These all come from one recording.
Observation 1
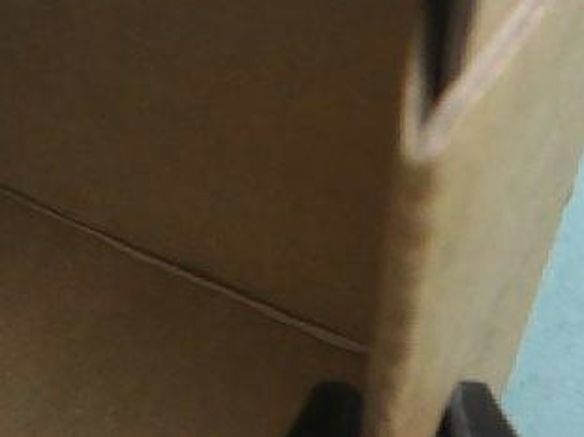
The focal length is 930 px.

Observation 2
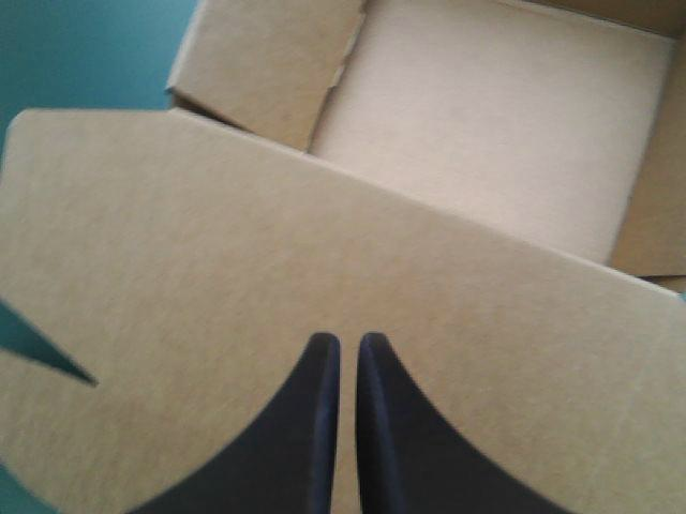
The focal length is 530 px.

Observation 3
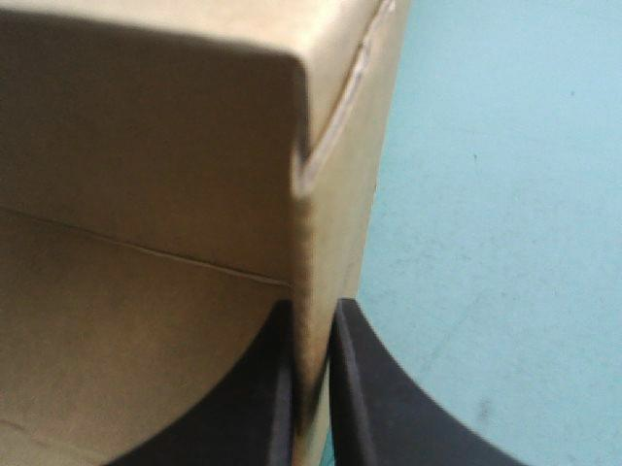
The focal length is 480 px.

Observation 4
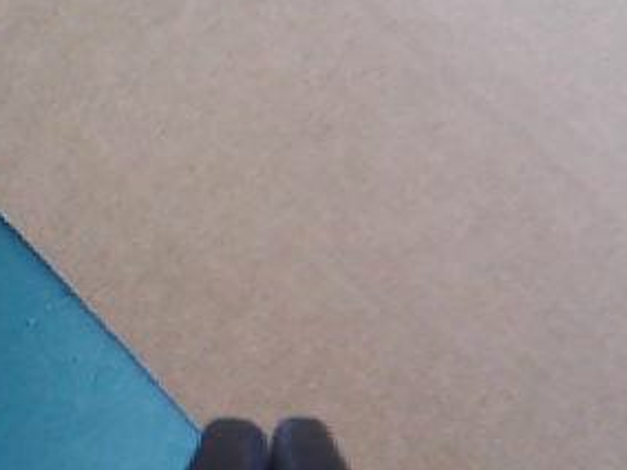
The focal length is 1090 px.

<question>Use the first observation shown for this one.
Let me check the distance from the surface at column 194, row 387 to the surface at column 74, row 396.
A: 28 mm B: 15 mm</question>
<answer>A</answer>
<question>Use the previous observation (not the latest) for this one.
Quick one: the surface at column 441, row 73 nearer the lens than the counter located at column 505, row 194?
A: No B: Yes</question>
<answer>A</answer>
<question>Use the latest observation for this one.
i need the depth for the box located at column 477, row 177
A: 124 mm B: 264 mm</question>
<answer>B</answer>
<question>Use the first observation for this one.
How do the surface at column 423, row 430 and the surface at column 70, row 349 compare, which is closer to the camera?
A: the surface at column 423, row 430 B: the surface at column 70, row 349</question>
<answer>A</answer>
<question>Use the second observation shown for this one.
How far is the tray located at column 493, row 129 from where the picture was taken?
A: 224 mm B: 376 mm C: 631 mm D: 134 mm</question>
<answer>B</answer>
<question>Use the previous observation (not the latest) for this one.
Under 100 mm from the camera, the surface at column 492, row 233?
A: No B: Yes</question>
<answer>A</answer>
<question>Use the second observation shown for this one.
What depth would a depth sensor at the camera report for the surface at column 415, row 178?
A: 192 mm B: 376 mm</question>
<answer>B</answer>
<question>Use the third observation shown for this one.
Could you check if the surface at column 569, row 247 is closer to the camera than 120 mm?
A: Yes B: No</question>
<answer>B</answer>
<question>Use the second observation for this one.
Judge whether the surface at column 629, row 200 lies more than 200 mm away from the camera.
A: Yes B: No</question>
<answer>A</answer>
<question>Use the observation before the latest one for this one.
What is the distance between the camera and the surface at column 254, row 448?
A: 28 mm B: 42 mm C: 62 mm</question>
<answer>C</answer>
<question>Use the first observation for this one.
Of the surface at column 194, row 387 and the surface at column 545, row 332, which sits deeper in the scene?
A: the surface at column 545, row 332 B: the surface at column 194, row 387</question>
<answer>A</answer>
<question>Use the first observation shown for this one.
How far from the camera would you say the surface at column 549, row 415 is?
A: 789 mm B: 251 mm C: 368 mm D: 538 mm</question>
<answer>B</answer>
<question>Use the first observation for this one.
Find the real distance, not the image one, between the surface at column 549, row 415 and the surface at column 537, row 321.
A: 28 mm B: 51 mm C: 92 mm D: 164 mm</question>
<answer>A</answer>
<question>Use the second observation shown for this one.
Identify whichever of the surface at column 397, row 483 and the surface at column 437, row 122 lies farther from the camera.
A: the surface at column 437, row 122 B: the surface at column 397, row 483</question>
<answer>A</answer>
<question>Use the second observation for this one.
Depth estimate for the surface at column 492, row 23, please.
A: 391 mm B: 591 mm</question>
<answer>A</answer>
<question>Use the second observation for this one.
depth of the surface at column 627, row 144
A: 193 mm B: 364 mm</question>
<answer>B</answer>
